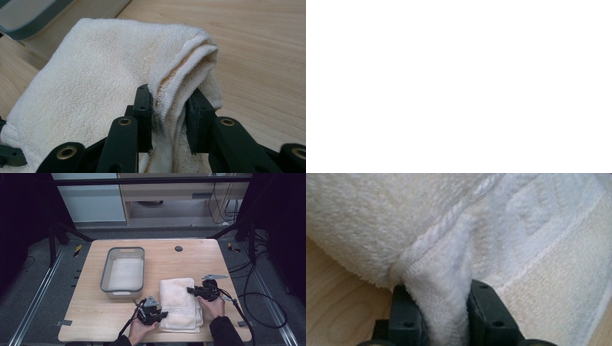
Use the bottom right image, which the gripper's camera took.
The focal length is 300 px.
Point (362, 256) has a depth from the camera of 8.5 centimetres.
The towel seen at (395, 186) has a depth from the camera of 8.3 centimetres.
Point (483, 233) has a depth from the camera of 10.5 centimetres.
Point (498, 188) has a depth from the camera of 11.4 centimetres.
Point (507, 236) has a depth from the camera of 11.8 centimetres.
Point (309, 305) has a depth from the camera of 12.2 centimetres.
